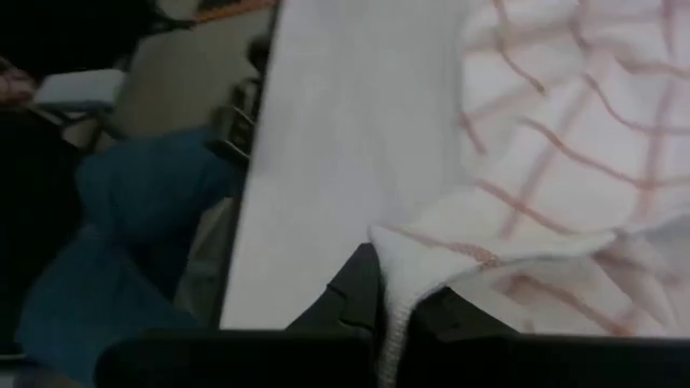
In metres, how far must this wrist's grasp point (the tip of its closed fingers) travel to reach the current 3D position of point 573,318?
0.174

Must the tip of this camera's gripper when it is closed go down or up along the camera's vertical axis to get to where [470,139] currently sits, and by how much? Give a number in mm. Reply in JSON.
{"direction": "up", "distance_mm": 67}

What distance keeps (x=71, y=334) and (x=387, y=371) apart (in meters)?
0.679

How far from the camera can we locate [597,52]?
0.907 feet

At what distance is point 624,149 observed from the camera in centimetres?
23.4

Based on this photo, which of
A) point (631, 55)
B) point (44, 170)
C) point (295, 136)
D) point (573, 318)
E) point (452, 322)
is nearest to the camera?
point (452, 322)

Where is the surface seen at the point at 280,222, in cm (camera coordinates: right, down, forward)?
(-6.1, 2.6, 33.3)

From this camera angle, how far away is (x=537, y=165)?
0.232 metres

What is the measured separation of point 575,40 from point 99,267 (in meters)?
0.766

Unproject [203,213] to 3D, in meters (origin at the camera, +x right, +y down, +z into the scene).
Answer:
(-0.315, 0.041, 0.778)

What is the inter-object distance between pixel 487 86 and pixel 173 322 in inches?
22.79

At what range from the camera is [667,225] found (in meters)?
0.212

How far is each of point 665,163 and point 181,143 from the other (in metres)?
0.708

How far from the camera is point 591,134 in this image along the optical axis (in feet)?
0.789

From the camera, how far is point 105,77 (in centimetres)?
79.3

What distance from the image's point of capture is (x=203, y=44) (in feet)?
6.236

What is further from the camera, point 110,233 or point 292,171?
point 110,233

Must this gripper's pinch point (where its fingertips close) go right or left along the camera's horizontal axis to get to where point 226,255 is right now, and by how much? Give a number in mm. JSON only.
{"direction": "left", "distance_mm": 124}

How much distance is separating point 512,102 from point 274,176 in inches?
9.00

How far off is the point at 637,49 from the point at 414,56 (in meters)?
0.183

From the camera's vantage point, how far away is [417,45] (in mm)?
367

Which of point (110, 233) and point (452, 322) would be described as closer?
point (452, 322)

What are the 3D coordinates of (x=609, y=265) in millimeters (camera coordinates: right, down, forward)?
(161, 43, 211)

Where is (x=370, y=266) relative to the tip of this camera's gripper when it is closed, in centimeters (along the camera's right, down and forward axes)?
(-0.4, -0.1, -2.3)

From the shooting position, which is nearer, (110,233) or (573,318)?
(573,318)

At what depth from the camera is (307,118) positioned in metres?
0.373

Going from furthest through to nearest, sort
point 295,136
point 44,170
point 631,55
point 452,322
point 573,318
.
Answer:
point 44,170 > point 295,136 > point 631,55 > point 573,318 > point 452,322
